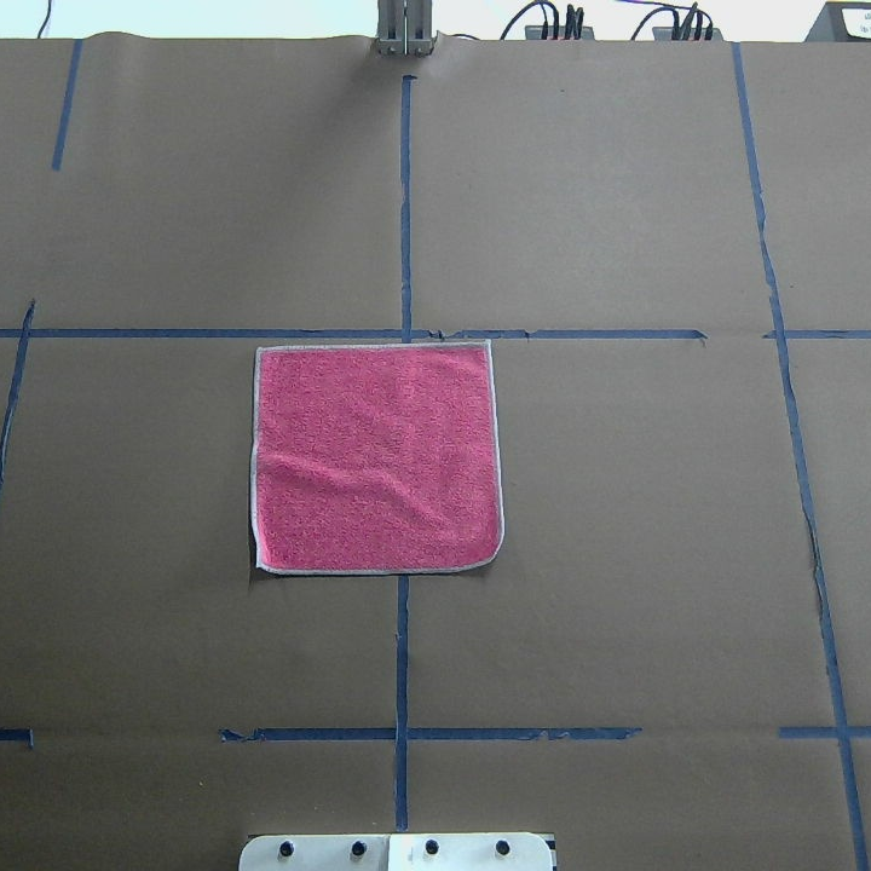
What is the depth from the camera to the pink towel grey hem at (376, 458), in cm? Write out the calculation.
Opposite edges: (374, 344), (378, 573)
Real size ≈ 24.0 cm
Apparent size = √((378 - 374)² + (573 - 344)²) = 229 px
Focal length ≈ 850 px
Distance from the camera = focal length × real size / apparent size = 850 × 24.0 / 229 = 89.1 cm
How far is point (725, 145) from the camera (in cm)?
98.6
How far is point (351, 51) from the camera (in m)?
1.027
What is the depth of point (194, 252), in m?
0.931
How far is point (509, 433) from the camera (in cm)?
85.8
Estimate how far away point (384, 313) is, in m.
0.902
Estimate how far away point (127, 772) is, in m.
0.739
